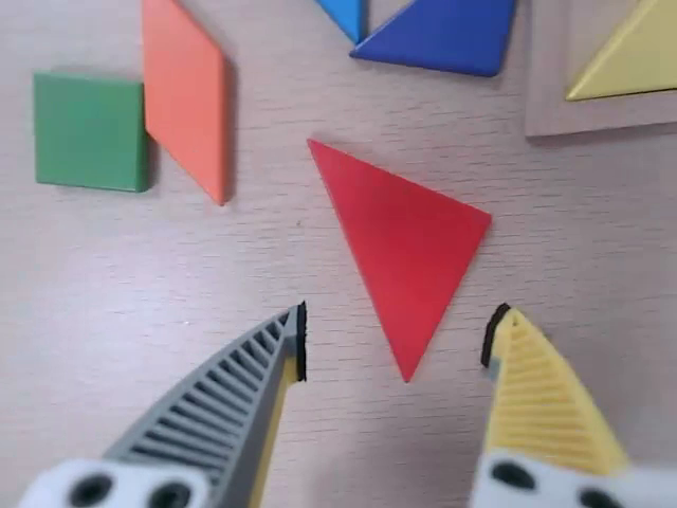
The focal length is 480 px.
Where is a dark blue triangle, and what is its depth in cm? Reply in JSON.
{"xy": [445, 32], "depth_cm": 14.8}
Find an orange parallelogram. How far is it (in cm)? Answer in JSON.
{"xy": [185, 95], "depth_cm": 15.6}
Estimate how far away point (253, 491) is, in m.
0.084
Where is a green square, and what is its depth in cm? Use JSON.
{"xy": [90, 130], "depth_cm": 15.7}
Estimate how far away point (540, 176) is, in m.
0.167
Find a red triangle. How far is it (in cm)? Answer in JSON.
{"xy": [408, 237], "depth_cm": 16.8}
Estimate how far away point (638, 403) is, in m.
0.189
